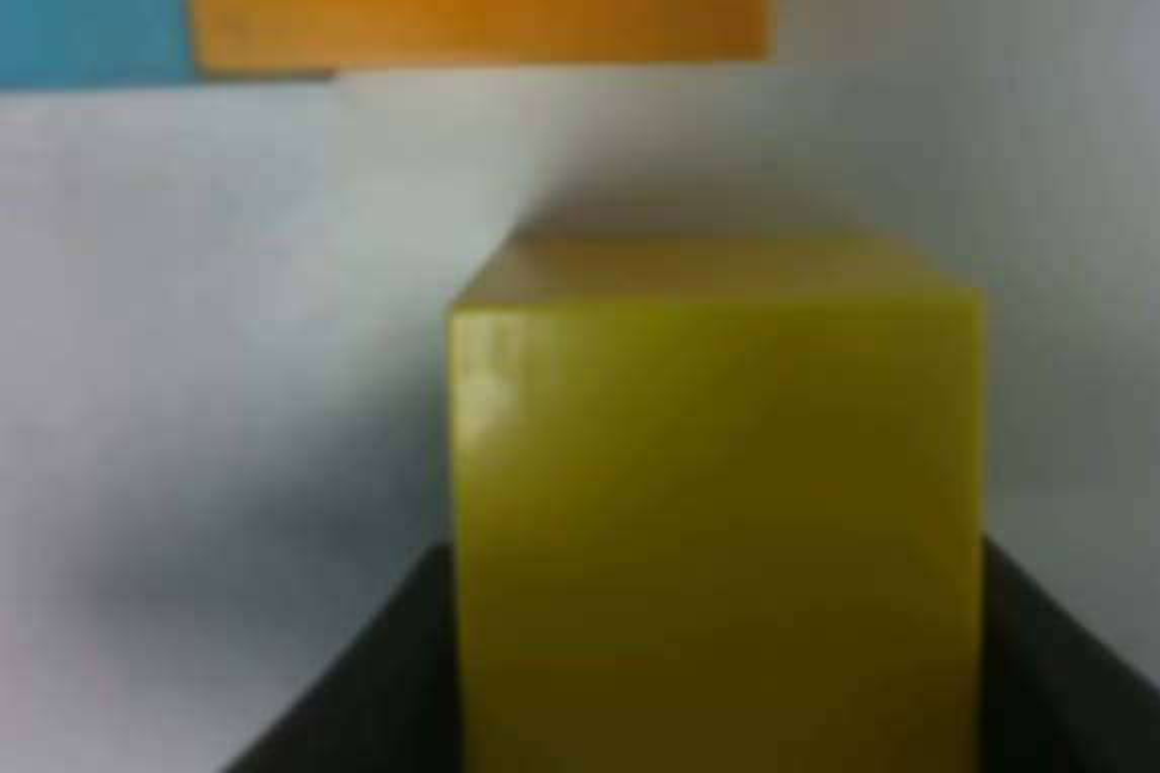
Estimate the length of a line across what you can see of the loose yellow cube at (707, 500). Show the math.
Actual size ≈ 4.1 cm
Endpoints: (454, 500), (980, 500)
Size in the image = 980 − 454 = 526 px
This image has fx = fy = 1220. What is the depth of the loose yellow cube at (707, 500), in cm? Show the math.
Distance from the camera = focal length × actual size ÷ size in the image = 1220 × 4.1 ÷ 526 = 9.5 cm
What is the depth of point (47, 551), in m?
0.13
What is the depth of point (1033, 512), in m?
0.13
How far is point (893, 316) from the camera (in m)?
0.09
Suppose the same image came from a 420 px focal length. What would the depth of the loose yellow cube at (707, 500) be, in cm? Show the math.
Distance from the camera = focal length × actual size ÷ size in the image = 420 × 4.1 ÷ 526 = 3.3 cm
